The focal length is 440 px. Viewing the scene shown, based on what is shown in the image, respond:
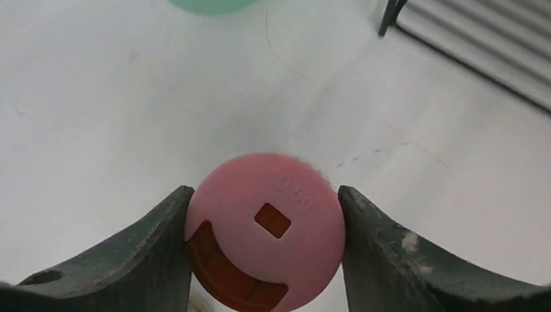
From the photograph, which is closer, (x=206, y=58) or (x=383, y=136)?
(x=383, y=136)

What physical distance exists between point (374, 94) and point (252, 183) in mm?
196

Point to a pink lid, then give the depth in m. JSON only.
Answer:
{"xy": [282, 221], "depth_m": 0.124}

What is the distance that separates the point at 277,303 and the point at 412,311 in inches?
2.13

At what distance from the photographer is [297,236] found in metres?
0.124

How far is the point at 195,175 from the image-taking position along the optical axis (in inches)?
11.74

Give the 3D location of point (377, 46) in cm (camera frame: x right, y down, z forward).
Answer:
(7.1, -7.8, 30.6)

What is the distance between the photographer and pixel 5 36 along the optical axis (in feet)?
1.091

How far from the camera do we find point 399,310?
82 millimetres

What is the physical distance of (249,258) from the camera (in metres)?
0.122

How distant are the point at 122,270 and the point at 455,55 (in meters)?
0.282

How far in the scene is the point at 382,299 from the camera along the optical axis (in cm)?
9.5

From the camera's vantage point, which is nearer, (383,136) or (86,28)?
(383,136)

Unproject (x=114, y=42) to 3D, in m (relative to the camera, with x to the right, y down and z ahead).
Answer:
(-0.121, -0.086, 0.324)

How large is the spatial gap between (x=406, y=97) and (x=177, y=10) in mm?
179

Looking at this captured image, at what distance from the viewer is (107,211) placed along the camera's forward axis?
0.298m

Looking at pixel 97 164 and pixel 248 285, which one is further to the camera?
pixel 97 164

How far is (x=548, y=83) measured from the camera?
0.950 feet
